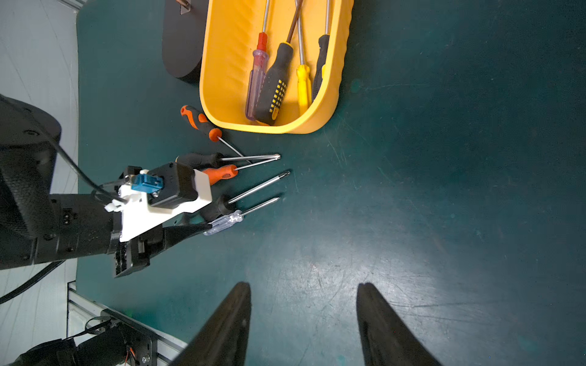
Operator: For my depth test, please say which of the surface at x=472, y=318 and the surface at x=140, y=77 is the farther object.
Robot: The surface at x=140, y=77 lies farther out.
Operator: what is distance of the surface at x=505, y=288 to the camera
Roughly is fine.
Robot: The surface at x=505, y=288 sits about 173 mm away.
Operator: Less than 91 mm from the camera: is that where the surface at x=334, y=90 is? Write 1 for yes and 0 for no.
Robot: 0
